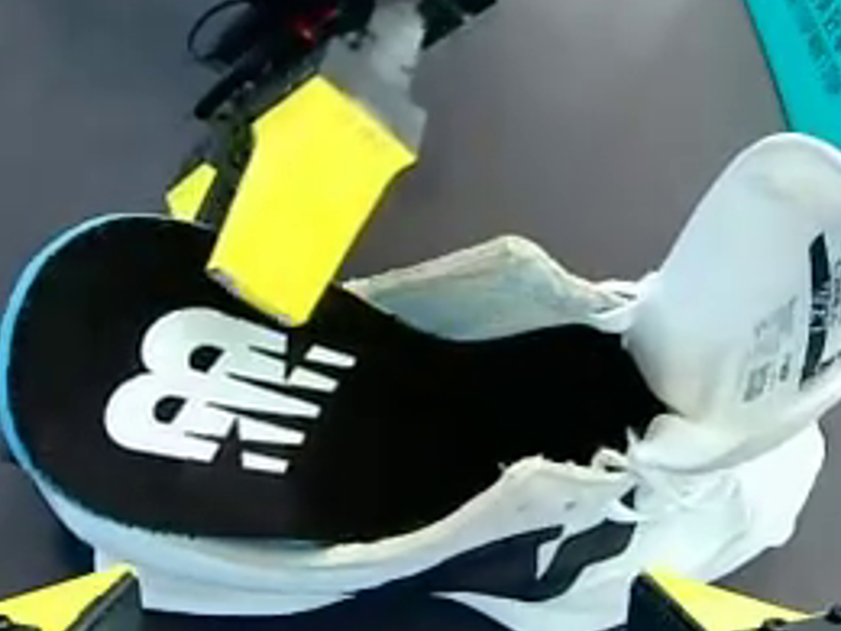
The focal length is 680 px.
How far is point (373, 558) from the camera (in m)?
0.144
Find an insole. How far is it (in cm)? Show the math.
Pixel: (331, 393)
Opposite edges: (288, 538), (350, 296)
Span in pixels = √((350 - 288)² + (538 - 296)²) = 250 px
Actual span ≈ 6.3 cm
Distance from the camera = focal length × actual span / span in pixels = 680 × 6.3 / 250 = 17.1 cm
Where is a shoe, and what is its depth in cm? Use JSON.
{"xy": [506, 435], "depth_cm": 18.0}
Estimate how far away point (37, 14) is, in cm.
32.0
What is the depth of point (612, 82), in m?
0.387
